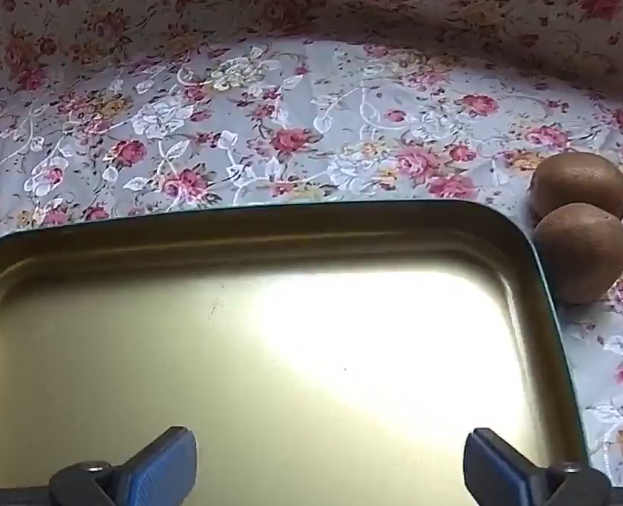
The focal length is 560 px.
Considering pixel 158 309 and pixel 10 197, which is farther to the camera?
pixel 10 197

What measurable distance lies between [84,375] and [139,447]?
0.170ft

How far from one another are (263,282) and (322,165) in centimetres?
9.2

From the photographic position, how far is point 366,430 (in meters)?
0.25

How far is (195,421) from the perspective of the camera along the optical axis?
260mm

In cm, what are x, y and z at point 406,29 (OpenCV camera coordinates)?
(7.7, -18.7, 43.9)

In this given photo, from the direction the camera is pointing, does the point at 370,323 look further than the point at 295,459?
Yes

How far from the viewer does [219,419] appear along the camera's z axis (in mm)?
260

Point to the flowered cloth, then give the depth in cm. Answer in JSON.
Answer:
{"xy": [252, 132], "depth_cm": 37.4}

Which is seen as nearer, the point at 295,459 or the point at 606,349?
the point at 295,459

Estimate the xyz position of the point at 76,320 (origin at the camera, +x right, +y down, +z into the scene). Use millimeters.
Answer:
(-131, 35, 292)

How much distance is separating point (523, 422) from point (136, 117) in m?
0.32

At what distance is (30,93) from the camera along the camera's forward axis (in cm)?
44.4

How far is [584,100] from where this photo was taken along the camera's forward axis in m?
0.39

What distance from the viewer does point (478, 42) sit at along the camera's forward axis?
42.9 centimetres

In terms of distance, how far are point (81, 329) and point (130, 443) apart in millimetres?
72

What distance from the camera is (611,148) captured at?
1.174 feet

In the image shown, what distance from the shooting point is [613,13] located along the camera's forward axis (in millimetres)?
356
